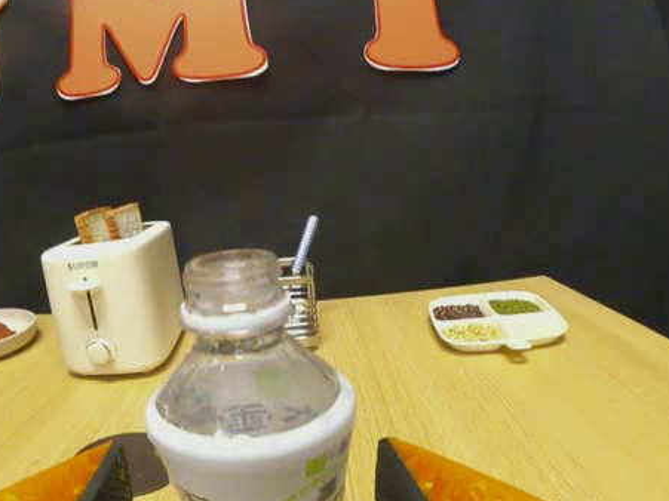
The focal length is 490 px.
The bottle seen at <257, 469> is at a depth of 109mm.
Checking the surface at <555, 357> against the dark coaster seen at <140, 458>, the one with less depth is the dark coaster seen at <140, 458>.
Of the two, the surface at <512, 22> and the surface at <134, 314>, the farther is the surface at <512, 22>.
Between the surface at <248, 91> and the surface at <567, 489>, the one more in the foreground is the surface at <567, 489>.
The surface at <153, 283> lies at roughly 451mm from the camera.
